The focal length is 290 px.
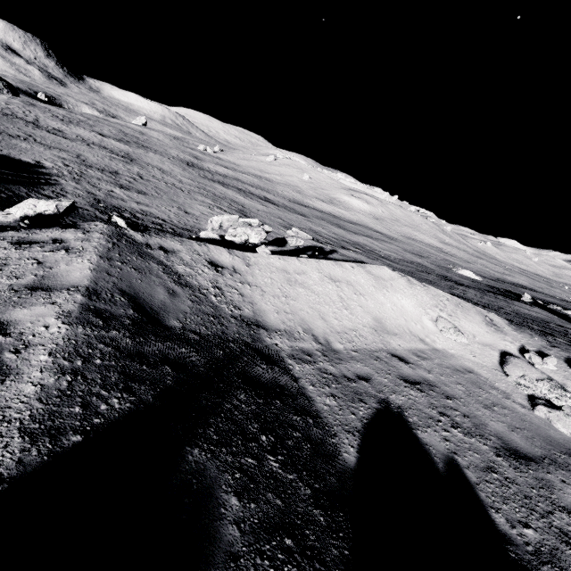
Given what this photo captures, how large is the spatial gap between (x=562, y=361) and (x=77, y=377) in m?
12.9

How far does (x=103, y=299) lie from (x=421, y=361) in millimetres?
7845

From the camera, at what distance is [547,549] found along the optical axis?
3.83 metres

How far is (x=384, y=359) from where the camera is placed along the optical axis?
7.54 meters

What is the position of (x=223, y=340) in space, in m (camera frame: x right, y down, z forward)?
(-1.23, 1.09, 5.67)

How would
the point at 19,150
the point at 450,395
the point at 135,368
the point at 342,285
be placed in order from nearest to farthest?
the point at 135,368, the point at 450,395, the point at 342,285, the point at 19,150

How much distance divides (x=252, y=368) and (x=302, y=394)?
3.44ft

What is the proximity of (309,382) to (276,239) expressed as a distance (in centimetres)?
921

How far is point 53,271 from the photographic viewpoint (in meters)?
5.18

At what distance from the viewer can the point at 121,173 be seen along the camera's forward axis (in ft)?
125

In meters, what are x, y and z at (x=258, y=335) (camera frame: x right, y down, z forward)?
(-0.63, 1.14, 6.59)

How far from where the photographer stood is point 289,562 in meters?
2.59

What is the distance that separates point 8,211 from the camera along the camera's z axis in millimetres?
7613

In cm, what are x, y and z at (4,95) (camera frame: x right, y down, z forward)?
(-6606, -4449, 6700)

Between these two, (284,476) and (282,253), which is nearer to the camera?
(284,476)

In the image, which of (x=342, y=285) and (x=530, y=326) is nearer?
(x=342, y=285)

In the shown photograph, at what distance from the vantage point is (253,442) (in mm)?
3662

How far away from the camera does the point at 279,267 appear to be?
934cm

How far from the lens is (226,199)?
46.8m

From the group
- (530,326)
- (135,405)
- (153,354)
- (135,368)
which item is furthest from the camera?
(530,326)

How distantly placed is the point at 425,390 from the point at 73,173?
3811 cm

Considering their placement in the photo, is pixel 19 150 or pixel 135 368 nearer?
pixel 135 368

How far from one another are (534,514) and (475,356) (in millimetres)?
5509
